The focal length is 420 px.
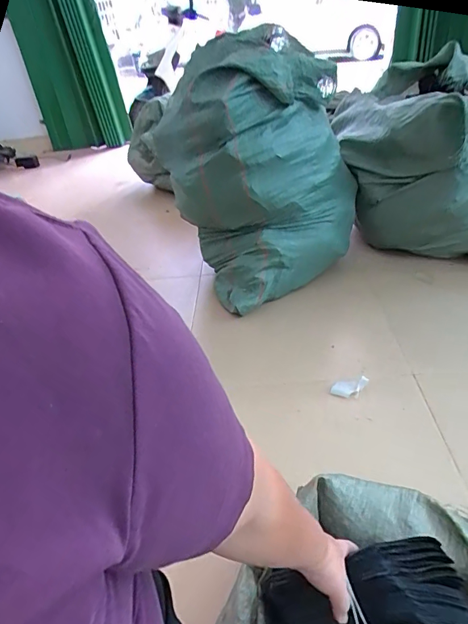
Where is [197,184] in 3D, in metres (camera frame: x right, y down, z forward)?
(-0.116, -0.403, 1.329)

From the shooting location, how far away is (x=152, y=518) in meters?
0.189

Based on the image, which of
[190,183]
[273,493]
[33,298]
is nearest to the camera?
[33,298]

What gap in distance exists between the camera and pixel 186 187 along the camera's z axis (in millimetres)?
1356

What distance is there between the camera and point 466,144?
115.5 cm

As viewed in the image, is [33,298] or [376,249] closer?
[33,298]

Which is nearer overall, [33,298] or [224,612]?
[33,298]

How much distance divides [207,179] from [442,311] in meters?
0.805

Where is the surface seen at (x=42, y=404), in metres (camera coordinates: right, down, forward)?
(-0.066, 0.032, 0.145)

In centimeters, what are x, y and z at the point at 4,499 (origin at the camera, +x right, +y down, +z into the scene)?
(-7.5, 6.1, 13.6)

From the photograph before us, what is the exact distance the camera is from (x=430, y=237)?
1.363 metres

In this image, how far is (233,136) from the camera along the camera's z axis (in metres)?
1.140

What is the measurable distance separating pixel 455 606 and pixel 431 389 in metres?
0.561

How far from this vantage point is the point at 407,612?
49.5 centimetres

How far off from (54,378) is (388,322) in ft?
3.930

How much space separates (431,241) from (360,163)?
35.4cm

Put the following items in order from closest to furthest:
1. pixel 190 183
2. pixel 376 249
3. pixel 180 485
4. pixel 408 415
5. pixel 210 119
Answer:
pixel 180 485, pixel 408 415, pixel 210 119, pixel 190 183, pixel 376 249

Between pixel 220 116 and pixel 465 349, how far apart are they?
89.7 centimetres

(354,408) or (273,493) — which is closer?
(273,493)

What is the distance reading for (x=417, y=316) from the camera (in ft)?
4.006

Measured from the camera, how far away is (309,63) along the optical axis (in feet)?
4.013

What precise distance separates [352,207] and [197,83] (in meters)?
0.643

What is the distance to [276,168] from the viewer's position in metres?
1.192
